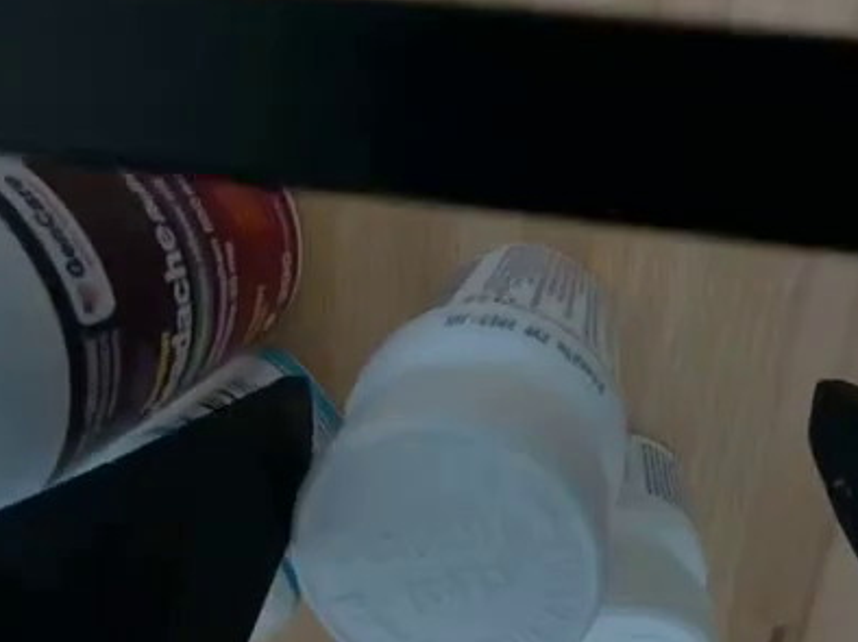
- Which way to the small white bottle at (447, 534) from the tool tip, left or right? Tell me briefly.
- Easy: left.
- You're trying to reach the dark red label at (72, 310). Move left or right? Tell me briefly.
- I'm going with left.
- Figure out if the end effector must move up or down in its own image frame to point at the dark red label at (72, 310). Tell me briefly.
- In the picture, up.
